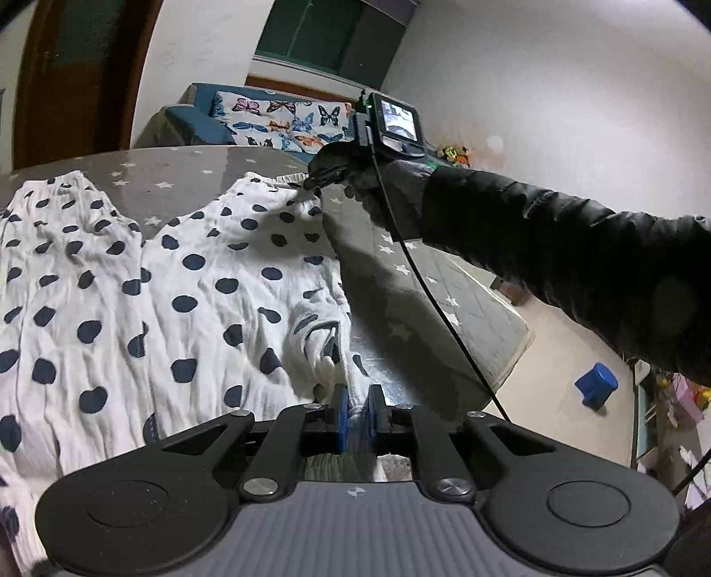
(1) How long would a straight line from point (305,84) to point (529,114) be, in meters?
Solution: ~2.069 m
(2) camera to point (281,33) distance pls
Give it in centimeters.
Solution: I'd estimate 217.9 cm.
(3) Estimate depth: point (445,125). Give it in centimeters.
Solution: That's 293.4 cm.
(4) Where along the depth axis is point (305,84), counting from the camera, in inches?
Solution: About 97.7 in.
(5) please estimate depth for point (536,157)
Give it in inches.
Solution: Looks like 95.0 in.
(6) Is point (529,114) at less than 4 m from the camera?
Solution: yes
